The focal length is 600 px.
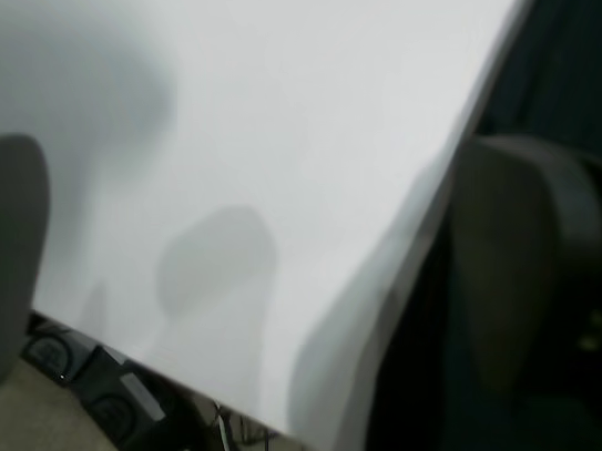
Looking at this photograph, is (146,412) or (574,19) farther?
(146,412)

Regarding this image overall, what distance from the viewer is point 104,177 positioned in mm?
188

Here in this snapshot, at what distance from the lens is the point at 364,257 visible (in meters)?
0.194

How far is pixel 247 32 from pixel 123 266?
0.281 feet

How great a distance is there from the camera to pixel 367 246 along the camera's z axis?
19.5 centimetres

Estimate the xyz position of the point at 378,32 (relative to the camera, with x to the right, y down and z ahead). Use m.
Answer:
(0.025, -0.064, 0.197)

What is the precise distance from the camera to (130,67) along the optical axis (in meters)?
0.190

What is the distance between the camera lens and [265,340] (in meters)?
0.191

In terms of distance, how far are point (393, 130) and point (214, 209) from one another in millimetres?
63

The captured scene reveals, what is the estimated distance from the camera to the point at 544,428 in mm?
195

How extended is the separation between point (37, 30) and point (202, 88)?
5.7cm

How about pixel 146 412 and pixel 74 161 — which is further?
pixel 146 412

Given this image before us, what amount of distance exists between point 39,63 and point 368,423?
0.155 meters

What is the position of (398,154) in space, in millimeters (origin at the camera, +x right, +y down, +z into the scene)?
(31, -23, 197)

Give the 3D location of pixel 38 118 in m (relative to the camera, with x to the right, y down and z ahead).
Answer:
(-0.085, -0.035, 0.186)

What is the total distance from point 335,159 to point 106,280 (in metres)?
0.082

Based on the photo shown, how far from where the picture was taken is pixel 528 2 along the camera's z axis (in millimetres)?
202

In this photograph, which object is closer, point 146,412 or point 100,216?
point 100,216

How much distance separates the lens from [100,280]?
187mm

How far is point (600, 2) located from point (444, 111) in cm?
6.6

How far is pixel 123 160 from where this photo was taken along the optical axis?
18.9 cm
